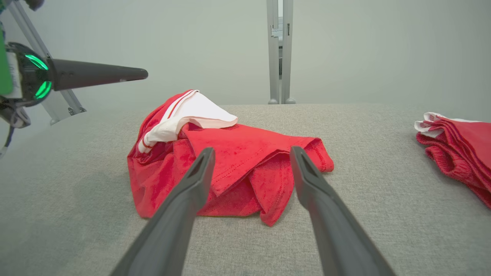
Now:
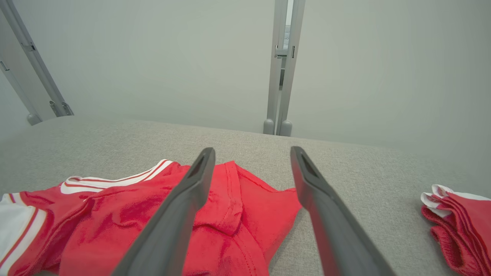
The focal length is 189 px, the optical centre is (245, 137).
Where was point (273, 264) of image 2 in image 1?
hidden
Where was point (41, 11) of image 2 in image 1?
[55, 23]
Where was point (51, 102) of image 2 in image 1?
[69, 108]
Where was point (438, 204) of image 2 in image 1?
[430, 127]
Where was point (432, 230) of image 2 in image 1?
[426, 150]
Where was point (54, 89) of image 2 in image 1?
[71, 96]
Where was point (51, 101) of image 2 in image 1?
[70, 107]
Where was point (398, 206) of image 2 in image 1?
[395, 139]
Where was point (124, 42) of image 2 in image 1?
[132, 42]
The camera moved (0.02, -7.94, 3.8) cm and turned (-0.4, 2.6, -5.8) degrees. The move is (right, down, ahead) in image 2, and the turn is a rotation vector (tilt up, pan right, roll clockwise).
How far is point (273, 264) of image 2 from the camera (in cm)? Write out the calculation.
Same point in image 1: hidden, so can't triangulate
Estimated depth ≈ 20.9 cm
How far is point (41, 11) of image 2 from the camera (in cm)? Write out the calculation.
Same point in image 1: (55, 23)
Lens distortion: too large to triangulate
Estimated depth ≈ 63.9 cm
